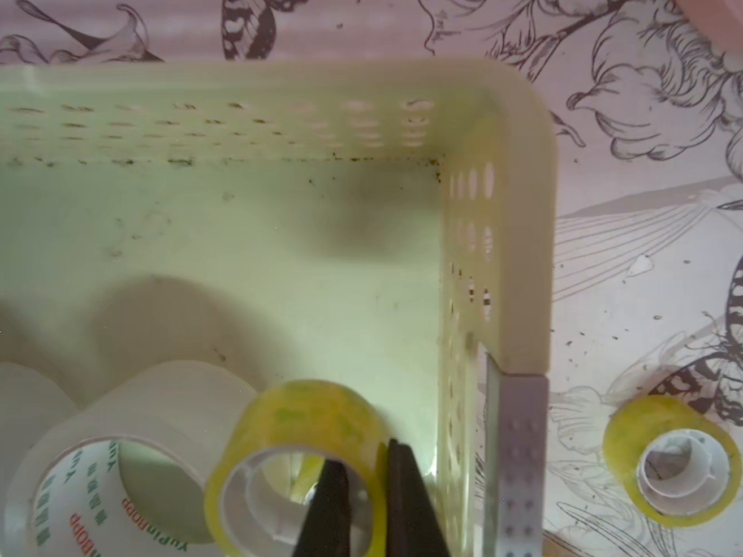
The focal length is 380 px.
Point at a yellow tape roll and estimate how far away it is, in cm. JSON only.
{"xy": [672, 457], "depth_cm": 17.2}
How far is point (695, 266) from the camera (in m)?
0.162
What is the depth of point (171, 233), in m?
0.175
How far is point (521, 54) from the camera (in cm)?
15.7
